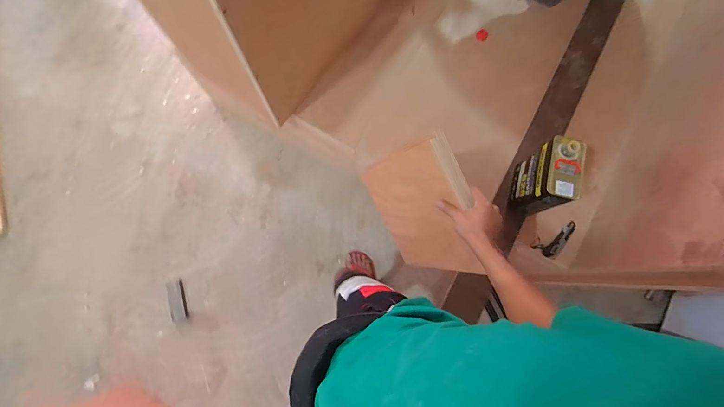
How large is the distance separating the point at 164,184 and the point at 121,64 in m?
0.646

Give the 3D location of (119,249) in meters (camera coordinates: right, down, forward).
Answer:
(-1.059, 0.202, 1.476)

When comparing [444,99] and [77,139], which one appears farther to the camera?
[77,139]

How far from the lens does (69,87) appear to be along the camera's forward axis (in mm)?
1597

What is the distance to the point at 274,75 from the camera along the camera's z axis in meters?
1.088

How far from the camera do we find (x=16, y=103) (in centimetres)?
156.2

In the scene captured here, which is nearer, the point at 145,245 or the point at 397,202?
the point at 397,202

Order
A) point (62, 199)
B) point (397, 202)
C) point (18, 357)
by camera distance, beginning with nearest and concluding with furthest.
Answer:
point (397, 202), point (18, 357), point (62, 199)

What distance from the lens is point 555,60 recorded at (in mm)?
1223

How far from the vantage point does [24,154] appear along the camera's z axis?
1558 mm

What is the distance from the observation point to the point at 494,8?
1.265m

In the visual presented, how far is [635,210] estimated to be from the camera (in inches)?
40.15

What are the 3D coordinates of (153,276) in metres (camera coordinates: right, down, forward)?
(-0.901, 0.316, 1.456)

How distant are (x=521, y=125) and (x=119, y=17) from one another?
6.910 feet

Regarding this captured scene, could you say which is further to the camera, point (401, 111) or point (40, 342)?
point (40, 342)

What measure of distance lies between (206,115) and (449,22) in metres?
1.158

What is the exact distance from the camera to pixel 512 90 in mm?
1202

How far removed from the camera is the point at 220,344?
4.712 ft

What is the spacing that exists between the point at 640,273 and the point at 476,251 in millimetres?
516

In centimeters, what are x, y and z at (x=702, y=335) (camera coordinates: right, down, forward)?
(123.3, 47.9, 122.0)

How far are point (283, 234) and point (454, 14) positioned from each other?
1.125 m

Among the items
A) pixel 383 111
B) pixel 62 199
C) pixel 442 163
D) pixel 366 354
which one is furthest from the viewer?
pixel 62 199

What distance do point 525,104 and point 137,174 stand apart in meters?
1.656
